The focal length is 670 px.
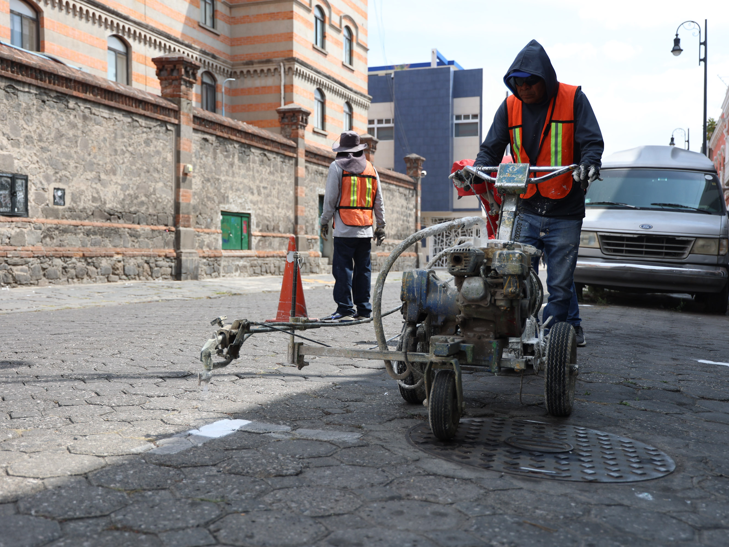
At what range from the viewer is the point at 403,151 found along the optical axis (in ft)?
158

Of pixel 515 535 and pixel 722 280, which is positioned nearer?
pixel 515 535

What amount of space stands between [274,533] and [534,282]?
2.12 meters

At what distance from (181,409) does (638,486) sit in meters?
2.26

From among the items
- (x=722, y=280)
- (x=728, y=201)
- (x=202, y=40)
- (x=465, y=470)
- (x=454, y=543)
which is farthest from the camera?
(x=728, y=201)

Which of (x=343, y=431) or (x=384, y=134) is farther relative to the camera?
(x=384, y=134)

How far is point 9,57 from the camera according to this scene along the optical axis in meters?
11.9

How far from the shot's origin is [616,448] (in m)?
3.00

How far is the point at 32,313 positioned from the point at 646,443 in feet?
25.1

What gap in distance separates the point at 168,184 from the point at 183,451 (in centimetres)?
1398

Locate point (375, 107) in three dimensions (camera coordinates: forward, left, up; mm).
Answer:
(48737, -794, 12135)

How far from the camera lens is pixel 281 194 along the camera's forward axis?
821 inches

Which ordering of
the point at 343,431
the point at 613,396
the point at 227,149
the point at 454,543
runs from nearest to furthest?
the point at 454,543 < the point at 343,431 < the point at 613,396 < the point at 227,149

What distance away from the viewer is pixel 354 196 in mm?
7140

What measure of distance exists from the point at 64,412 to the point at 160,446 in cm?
89

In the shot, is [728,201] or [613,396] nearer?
[613,396]

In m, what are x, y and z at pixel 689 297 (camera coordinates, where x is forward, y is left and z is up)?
(12.87, -6.21, -0.47)

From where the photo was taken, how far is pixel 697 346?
6375 millimetres

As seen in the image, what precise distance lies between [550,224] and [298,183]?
685 inches

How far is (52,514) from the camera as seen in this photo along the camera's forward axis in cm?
214

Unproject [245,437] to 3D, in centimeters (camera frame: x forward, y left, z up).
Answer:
(303, 54, -75)

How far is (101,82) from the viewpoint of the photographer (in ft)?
45.4

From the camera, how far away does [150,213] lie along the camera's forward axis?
15415mm
